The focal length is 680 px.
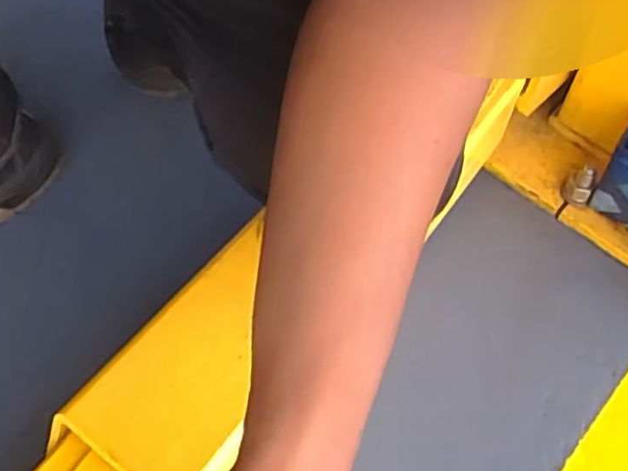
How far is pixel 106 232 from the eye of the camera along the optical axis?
0.695 metres

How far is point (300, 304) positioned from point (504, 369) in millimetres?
374

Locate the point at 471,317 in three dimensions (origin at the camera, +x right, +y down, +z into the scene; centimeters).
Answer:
(14.7, 7.6, 62.9)

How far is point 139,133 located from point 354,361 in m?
0.532

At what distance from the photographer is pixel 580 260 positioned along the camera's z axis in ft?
2.131

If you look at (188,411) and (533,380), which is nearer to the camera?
(188,411)

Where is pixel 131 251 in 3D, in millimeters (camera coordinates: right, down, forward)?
(-182, 15, 688)

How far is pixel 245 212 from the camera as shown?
69.1 centimetres

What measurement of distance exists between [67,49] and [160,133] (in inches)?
5.74

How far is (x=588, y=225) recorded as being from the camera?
0.664 m

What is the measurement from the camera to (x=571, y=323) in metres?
0.615

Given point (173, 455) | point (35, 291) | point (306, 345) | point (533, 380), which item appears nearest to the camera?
point (306, 345)

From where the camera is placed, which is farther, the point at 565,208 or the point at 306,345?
the point at 565,208

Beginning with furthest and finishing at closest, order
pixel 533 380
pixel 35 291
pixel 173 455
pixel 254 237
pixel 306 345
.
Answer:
pixel 35 291 → pixel 533 380 → pixel 254 237 → pixel 173 455 → pixel 306 345

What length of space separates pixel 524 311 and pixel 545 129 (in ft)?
0.715

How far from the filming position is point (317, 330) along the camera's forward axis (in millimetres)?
270

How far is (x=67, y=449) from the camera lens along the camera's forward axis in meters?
0.421

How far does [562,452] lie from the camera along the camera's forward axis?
1.785ft

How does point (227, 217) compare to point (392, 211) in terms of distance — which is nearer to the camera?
point (392, 211)

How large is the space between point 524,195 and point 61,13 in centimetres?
54.7

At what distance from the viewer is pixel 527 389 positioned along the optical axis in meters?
0.580

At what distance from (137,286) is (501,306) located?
35.0cm

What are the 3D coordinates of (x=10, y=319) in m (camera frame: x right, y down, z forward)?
(-0.281, 0.077, 0.648)
